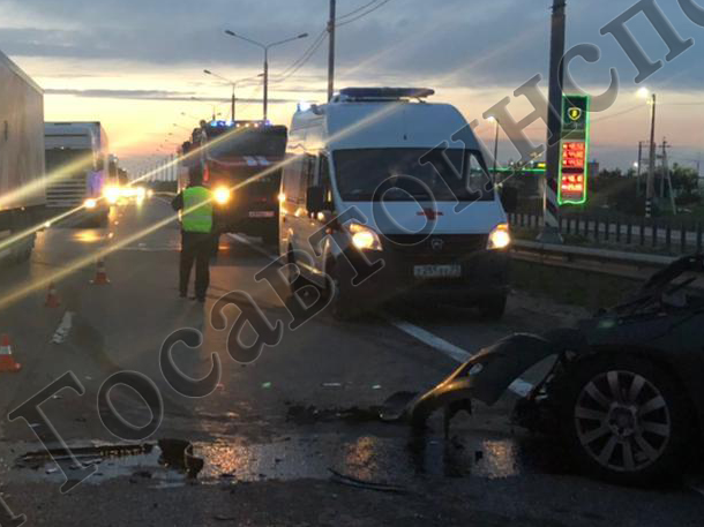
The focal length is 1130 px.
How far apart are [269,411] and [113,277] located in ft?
37.9

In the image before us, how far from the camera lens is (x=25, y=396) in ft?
27.0

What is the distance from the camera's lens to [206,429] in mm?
7313

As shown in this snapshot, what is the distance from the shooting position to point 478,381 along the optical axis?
254 inches

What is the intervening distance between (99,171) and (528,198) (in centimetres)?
1429

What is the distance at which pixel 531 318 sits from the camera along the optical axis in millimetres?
13483

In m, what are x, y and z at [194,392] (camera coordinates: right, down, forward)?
(-1.21, 0.99, 8.57)

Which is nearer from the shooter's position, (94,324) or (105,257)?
(94,324)

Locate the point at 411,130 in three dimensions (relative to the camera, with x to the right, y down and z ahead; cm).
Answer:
(71, -161, 1401)

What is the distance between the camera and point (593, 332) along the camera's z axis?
6.23 metres

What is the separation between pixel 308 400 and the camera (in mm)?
8317

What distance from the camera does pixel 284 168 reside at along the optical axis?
17500 mm

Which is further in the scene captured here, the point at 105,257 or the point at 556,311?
the point at 105,257

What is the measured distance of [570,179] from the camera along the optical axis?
1936 cm

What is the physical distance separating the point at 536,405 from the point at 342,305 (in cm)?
638

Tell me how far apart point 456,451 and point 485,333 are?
5.33 metres

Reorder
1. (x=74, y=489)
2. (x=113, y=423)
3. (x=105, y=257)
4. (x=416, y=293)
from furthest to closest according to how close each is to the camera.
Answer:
(x=105, y=257) > (x=416, y=293) > (x=113, y=423) > (x=74, y=489)

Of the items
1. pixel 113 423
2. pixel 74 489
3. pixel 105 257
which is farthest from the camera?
pixel 105 257

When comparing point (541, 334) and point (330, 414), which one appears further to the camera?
point (330, 414)

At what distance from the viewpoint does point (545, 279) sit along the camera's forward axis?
16.9 m

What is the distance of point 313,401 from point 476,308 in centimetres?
501

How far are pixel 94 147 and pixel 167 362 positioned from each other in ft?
87.9

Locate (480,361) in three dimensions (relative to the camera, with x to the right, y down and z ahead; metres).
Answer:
(0.74, 0.57, 6.62)
